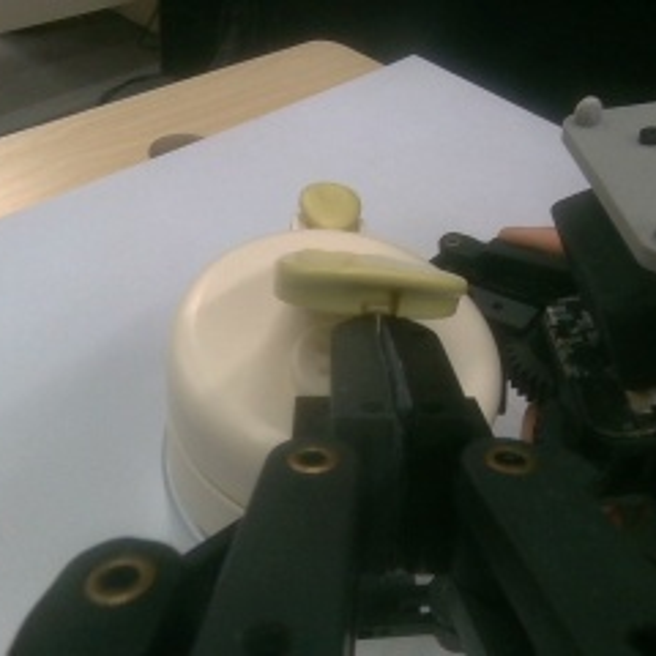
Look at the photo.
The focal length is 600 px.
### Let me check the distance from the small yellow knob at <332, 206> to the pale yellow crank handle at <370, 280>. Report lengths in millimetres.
The segment joining the small yellow knob at <332, 206> and the pale yellow crank handle at <370, 280> has a length of 81 millimetres.

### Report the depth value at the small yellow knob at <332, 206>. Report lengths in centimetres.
The z-distance from the camera to the small yellow knob at <332, 206> is 17.2 centimetres.

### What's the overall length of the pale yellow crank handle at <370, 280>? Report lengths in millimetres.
From one end to the other, the pale yellow crank handle at <370, 280> is roughly 32 millimetres.

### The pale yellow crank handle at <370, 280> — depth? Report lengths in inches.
The range from the camera to the pale yellow crank handle at <370, 280> is 3.8 inches.

